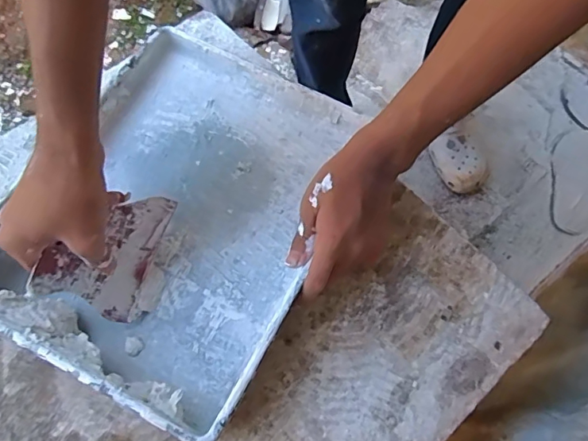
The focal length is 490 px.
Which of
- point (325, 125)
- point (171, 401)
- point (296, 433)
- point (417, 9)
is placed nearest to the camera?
point (171, 401)

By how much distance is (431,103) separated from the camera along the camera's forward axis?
0.39 m

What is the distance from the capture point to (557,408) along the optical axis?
0.54m

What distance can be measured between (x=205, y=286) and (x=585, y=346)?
0.47 meters

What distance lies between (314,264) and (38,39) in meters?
0.26

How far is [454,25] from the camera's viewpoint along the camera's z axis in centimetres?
37.5

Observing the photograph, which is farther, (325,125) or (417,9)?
(417,9)

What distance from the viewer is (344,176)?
1.410 ft

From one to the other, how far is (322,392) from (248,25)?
1.16 metres

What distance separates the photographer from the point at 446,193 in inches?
43.92

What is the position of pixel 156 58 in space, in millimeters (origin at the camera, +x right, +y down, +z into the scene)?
(-154, -181, 547)

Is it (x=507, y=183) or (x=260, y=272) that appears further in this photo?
(x=507, y=183)

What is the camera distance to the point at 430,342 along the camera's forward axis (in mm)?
470

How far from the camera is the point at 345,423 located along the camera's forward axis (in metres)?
0.44

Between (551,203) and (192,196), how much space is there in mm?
925

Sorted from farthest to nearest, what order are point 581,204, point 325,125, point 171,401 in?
point 581,204
point 325,125
point 171,401

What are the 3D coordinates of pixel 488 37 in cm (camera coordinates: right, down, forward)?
(13.6, -12.8, 34.7)

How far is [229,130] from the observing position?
53.4 cm

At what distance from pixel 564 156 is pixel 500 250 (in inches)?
11.54

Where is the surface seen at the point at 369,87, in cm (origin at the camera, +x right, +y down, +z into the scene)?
(18.5, -32.6, 120.9)

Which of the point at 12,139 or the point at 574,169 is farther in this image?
the point at 574,169

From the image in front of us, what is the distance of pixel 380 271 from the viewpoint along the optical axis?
0.50 m

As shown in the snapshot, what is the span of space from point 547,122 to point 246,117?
930mm
